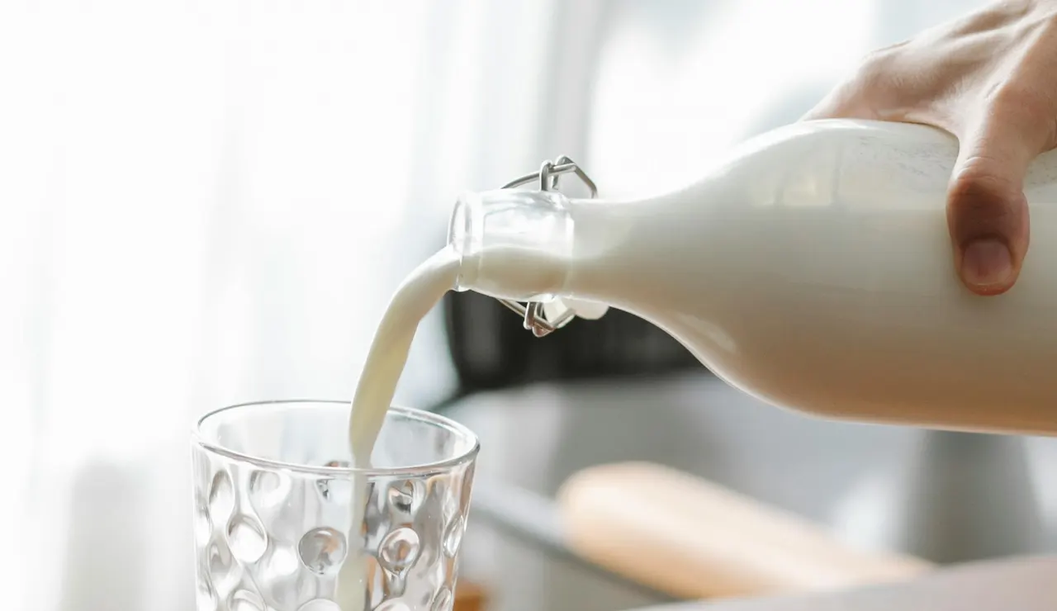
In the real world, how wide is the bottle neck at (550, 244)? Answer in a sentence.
The estimated width of the bottle neck at (550, 244) is 1.2 in.
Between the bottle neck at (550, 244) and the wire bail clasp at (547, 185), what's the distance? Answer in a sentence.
The 3D distance between the bottle neck at (550, 244) and the wire bail clasp at (547, 185) comes to 1.2 in.
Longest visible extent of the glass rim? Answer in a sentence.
In real life, the glass rim is about 3.0 in long.
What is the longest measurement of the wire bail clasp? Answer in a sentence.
Tip to tip, the wire bail clasp measures about 2.1 in.
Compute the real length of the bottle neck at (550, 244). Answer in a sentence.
The estimated length of the bottle neck at (550, 244) is 2.2 in.
